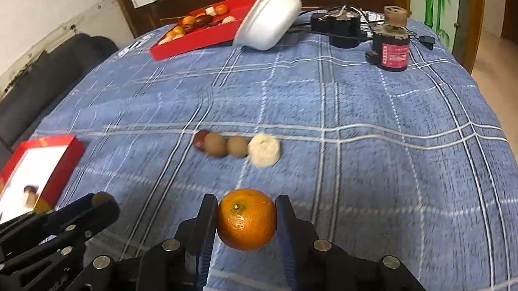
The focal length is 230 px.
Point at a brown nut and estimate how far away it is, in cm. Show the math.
Position in the image: (215, 144)
Edges: (215, 132), (215, 156)
Size in pixels = 156 - 132 = 24 px
True size ≈ 2.3 cm
Depth = focal length · true size / size in pixels = 230 · 2.3 / 24 = 22.0 cm
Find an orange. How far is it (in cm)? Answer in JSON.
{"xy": [246, 213], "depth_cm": 10.7}
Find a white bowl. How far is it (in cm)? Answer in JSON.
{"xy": [276, 10], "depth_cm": 29.1}
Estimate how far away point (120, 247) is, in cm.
18.1
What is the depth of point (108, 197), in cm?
16.0
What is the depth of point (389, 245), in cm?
13.0
